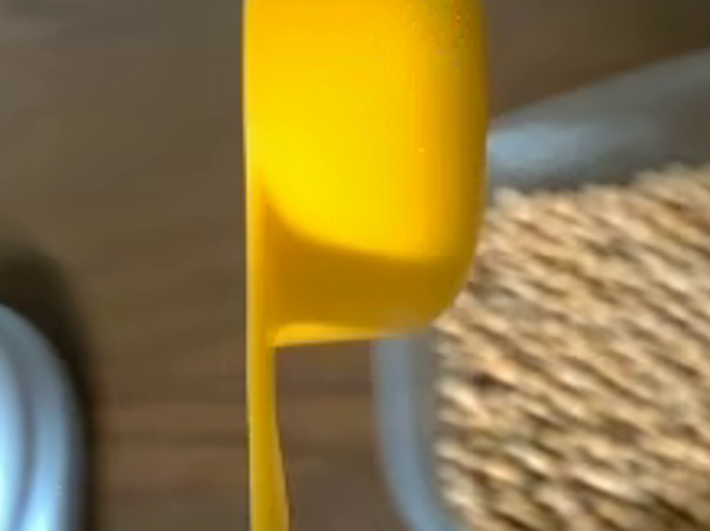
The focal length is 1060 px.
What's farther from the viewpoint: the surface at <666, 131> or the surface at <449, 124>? the surface at <666, 131>
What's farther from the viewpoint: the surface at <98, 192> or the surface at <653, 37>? the surface at <98, 192>
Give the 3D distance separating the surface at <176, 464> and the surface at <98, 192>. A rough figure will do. 0.12 meters
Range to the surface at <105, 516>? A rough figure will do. 0.37 meters
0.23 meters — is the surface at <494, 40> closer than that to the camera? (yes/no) no
